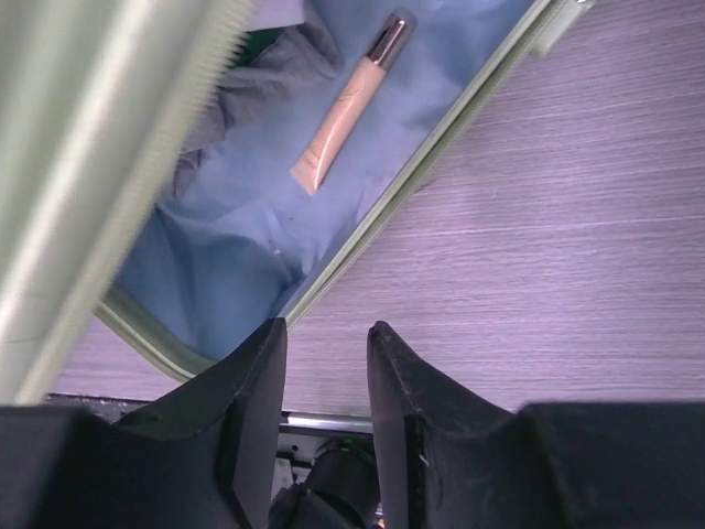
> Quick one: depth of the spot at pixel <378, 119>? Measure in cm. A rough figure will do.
30
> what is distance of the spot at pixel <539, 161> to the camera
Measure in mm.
304
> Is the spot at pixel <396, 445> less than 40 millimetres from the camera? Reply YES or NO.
NO.
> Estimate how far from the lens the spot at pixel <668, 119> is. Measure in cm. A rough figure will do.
28
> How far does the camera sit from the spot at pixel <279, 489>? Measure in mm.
424
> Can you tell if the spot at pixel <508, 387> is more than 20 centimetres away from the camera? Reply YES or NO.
YES.
